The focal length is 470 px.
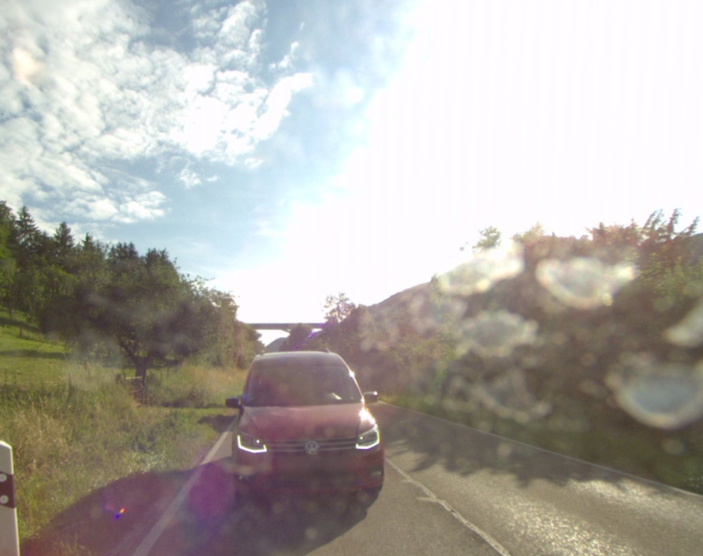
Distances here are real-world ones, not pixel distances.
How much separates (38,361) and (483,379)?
2682cm

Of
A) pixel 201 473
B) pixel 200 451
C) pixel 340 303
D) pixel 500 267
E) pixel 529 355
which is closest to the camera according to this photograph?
pixel 201 473

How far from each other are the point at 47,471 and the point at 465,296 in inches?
716

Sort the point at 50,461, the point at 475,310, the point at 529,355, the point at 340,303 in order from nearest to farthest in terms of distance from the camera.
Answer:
the point at 50,461
the point at 529,355
the point at 475,310
the point at 340,303

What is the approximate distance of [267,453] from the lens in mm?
4723

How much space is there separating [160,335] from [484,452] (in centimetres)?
1721

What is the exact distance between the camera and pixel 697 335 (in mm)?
11378

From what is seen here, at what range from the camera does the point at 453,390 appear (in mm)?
23808

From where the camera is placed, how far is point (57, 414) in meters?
8.85

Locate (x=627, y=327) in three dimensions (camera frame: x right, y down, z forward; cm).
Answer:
(672, 136, 1314)

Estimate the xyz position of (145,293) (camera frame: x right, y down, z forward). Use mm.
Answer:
(-10040, 641, 21916)

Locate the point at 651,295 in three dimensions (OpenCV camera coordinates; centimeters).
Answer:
(709, 58, 1302)

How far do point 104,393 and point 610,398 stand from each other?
14.4 meters

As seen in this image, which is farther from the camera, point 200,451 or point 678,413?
point 678,413

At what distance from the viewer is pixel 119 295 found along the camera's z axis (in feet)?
64.8

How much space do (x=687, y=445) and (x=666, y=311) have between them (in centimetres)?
320

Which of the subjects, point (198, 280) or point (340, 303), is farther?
point (340, 303)

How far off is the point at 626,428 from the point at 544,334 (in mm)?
4434

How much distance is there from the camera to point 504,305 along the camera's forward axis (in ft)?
63.2

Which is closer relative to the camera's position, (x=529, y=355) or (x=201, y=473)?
(x=201, y=473)

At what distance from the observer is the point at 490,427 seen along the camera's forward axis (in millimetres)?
11936

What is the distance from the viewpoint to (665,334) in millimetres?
11599

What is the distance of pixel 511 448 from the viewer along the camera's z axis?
9.44m
